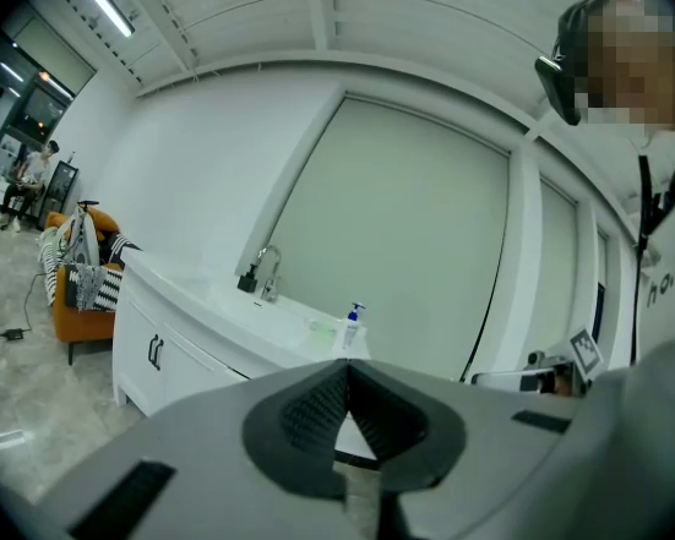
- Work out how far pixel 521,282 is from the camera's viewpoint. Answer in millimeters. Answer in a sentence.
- The picture puts pixel 521,282 at a depth of 838 mm.
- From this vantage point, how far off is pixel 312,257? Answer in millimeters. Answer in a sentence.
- As far as I can tell, pixel 312,257 is 1124 mm from the camera.
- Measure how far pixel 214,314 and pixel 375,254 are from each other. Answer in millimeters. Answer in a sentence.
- distance from pixel 214,314 to pixel 375,254 is roughly 887 mm
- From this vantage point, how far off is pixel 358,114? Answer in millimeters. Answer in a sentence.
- The distance from the camera to pixel 358,114 comes out to 1241 mm.
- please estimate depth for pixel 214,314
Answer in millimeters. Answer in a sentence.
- Pixel 214,314 sits 427 mm from the camera.
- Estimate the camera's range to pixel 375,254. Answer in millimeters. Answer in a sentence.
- Measured from the camera, pixel 375,254 is 1096 mm away.
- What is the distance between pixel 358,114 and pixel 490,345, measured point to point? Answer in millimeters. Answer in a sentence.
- The distance of pixel 358,114 from pixel 490,345 is about 1949 mm.
